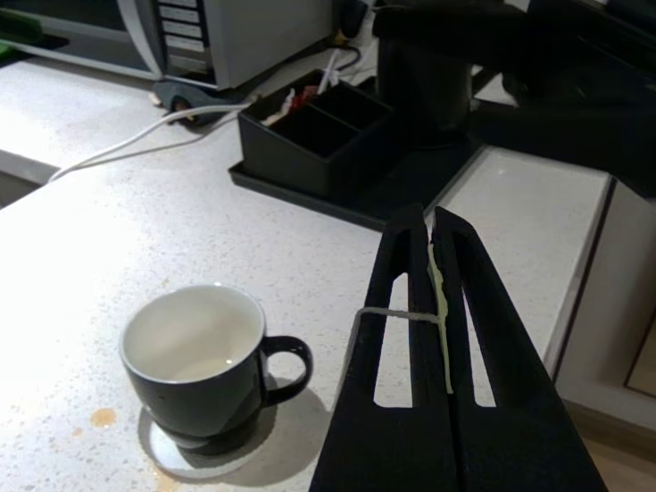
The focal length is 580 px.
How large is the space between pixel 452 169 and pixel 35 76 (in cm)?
71.8

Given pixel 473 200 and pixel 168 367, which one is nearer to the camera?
pixel 168 367

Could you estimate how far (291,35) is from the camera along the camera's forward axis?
0.895m

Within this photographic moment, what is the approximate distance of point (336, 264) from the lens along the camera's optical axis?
1.845 feet

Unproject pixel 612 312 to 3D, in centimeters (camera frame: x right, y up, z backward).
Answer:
(55.1, -12.7, -106.5)

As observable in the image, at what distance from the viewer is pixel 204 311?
403 millimetres

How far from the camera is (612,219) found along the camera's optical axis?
0.967m

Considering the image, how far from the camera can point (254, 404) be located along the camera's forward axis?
0.399 metres

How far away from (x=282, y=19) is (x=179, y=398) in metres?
0.662

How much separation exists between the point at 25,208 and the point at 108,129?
0.589 ft

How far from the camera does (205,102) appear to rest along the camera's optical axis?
2.623ft

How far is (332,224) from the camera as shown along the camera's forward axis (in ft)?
2.002

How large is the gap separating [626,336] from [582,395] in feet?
0.657

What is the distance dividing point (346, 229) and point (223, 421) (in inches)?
10.55

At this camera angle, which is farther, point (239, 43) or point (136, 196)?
point (239, 43)

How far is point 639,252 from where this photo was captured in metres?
0.973

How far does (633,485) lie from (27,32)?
141.1 centimetres

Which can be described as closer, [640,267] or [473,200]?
[473,200]

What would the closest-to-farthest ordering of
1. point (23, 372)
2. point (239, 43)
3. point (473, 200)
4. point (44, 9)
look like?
1. point (23, 372)
2. point (473, 200)
3. point (239, 43)
4. point (44, 9)

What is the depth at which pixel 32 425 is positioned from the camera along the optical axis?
453 millimetres

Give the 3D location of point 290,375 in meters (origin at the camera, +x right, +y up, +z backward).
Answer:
(-0.027, -0.102, -0.466)

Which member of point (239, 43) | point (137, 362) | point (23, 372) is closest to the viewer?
point (137, 362)

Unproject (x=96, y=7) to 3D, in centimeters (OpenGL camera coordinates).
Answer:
(-32.3, 33.9, -85.6)
